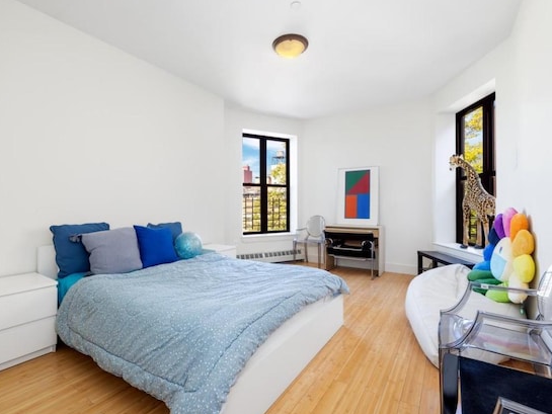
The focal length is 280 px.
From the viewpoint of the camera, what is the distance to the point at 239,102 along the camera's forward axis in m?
4.51

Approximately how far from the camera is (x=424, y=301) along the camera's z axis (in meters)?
2.42

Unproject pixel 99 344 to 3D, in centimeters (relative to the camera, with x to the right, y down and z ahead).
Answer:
(-109, 85, 174)

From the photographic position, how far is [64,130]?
255 cm

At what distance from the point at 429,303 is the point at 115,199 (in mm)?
3150

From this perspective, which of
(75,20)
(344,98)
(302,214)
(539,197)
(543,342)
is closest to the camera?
(543,342)

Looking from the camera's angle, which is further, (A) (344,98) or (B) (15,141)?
(A) (344,98)

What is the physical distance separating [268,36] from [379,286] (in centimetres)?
335

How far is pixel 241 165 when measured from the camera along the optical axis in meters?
4.86

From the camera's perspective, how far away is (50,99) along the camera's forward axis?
8.06 ft

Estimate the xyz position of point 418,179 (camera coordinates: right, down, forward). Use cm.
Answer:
(225, -43, 454)

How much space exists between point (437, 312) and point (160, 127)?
3.43 m

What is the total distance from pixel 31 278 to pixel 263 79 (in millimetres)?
3214

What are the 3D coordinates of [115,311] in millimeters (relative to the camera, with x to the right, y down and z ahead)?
(-999, 650, 1751)

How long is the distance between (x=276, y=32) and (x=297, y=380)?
2.91 meters

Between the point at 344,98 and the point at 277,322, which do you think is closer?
the point at 277,322

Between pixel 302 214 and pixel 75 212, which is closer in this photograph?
pixel 75 212

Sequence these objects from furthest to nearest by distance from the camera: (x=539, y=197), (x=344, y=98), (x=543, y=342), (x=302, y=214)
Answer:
(x=302, y=214), (x=344, y=98), (x=539, y=197), (x=543, y=342)

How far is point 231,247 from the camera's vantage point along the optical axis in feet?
12.4

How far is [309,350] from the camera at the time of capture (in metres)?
2.07

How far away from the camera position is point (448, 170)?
13.8 feet

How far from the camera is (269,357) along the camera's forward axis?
1590 mm

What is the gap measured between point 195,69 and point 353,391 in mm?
3577
